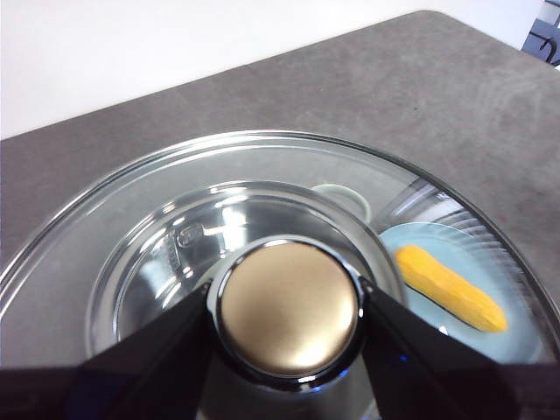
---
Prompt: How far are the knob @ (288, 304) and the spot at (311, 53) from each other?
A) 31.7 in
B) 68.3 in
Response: A

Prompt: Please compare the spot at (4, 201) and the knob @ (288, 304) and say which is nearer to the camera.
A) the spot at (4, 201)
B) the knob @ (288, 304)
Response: B

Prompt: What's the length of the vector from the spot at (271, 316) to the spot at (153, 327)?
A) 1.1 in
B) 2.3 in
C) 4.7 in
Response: A

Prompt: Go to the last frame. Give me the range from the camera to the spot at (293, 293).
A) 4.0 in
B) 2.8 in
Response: A

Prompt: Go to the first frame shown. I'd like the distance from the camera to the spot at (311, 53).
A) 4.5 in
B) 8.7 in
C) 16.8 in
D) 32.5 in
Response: D

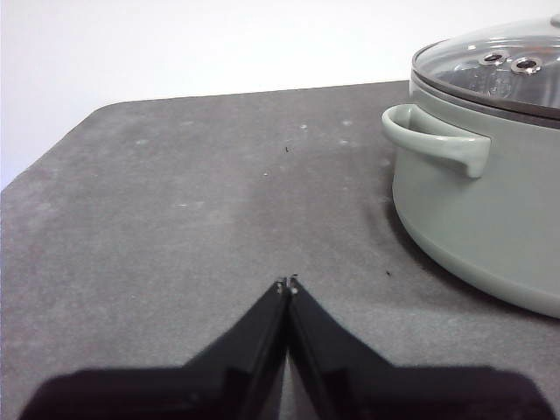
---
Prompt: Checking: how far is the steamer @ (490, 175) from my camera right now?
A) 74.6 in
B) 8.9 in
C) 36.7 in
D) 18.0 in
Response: B

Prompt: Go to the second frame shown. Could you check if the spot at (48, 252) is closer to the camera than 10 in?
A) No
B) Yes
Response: A

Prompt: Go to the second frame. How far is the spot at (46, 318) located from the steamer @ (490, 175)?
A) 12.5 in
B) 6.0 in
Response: A

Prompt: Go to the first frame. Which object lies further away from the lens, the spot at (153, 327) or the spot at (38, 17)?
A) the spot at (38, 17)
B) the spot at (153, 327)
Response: A

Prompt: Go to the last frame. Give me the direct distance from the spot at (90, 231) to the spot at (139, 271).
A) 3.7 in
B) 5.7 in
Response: A

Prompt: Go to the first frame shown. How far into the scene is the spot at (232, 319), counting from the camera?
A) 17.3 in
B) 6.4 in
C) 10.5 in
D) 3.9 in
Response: D

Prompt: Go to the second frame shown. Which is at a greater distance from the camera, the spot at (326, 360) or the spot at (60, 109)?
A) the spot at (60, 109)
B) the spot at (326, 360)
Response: A

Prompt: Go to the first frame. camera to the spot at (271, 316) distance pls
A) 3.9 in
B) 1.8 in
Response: A

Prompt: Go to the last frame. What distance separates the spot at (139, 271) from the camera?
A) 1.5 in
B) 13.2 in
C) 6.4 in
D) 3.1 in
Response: B

